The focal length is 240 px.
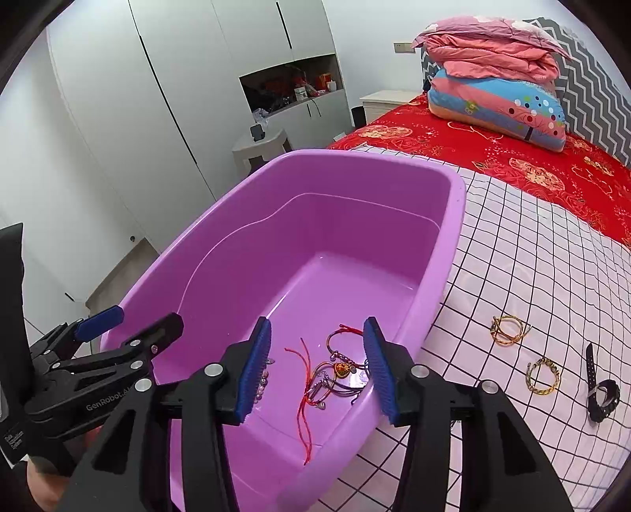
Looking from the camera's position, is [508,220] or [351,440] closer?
[351,440]

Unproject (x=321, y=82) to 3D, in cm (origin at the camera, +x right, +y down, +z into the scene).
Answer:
(3.9, -173.0, 176.9)

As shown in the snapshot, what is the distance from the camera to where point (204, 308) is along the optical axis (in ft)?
0.92

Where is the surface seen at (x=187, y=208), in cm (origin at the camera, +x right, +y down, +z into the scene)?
(-83.8, -38.9, 137.1)

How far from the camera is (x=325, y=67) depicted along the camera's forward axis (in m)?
1.69

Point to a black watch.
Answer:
(602, 394)

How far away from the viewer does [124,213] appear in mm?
1459

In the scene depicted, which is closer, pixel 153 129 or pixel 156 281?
pixel 156 281

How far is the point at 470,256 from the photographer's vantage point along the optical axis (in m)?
0.35

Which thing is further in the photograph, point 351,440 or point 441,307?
point 441,307

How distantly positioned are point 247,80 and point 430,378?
213.0 cm

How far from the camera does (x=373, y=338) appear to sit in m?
0.11

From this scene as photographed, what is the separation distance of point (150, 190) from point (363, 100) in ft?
5.10

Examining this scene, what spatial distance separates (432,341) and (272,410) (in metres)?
0.23

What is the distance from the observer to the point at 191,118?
1.10 metres

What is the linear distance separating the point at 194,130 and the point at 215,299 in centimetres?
137.1

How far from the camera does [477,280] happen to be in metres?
0.32

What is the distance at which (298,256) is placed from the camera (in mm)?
400
